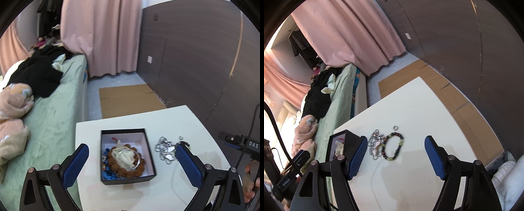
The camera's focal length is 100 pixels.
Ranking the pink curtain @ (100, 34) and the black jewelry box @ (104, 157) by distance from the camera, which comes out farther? The pink curtain
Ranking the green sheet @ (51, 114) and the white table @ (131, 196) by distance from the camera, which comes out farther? The green sheet
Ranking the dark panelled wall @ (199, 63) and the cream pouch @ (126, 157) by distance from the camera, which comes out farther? The dark panelled wall
